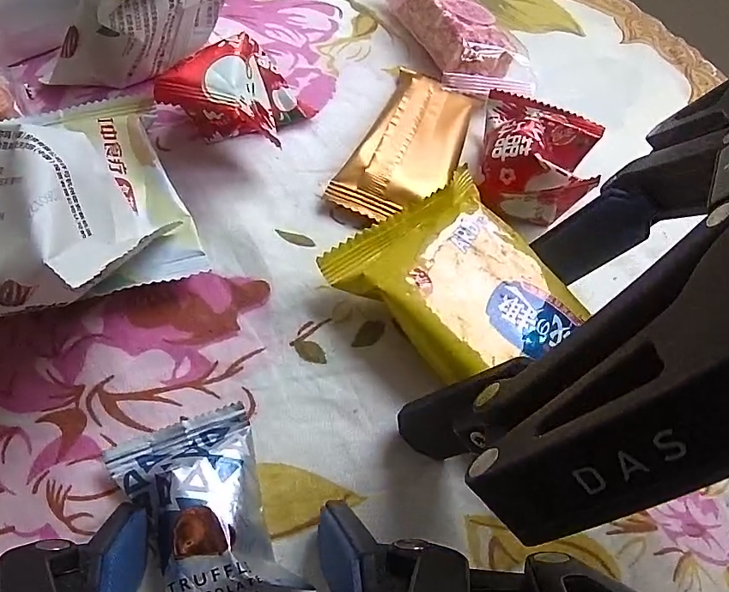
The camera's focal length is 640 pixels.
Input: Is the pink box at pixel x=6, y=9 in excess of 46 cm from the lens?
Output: no
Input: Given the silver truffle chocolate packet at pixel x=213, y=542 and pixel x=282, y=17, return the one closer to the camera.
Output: silver truffle chocolate packet at pixel x=213, y=542
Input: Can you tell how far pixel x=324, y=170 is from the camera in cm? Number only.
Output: 23.8
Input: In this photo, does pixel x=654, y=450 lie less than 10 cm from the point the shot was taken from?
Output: yes
